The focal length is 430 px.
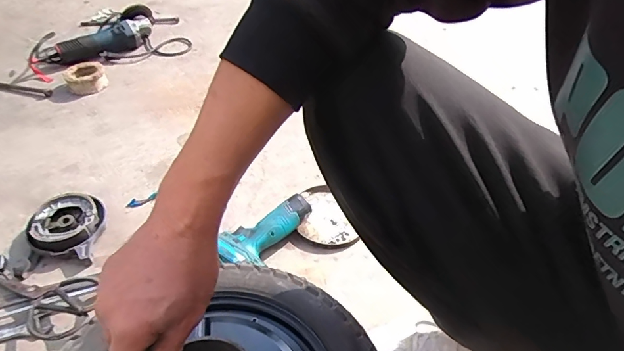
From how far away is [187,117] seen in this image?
102.1cm

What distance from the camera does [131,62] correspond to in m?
1.17

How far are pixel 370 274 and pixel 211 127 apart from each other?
0.47 m

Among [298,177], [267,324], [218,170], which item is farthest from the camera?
[298,177]

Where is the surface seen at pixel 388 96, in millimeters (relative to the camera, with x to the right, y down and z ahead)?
(62, -64, 350)

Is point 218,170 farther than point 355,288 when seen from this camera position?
No

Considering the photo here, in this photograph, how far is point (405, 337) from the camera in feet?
1.88

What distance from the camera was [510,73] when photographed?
115.6cm

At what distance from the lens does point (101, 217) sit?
2.482 ft

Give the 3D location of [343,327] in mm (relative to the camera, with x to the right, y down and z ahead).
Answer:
(36, 169, 478)

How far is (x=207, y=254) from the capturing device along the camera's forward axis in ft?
1.02

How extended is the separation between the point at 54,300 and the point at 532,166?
0.67 m

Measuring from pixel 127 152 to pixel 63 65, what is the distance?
405 mm

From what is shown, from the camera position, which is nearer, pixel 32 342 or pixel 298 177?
pixel 32 342

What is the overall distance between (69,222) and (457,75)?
0.67 m

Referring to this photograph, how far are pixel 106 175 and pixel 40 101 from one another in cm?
33.7

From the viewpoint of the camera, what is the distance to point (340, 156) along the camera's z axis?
0.36m

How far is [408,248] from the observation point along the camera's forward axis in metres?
0.40

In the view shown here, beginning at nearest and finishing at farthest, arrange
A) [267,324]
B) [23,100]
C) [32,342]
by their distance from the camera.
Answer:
[267,324]
[32,342]
[23,100]

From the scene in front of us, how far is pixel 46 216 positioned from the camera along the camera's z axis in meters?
0.73

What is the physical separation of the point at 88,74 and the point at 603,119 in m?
1.11

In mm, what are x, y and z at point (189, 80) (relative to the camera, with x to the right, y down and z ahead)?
(-327, -253, 1142)

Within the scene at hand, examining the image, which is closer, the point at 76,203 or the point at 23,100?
the point at 76,203
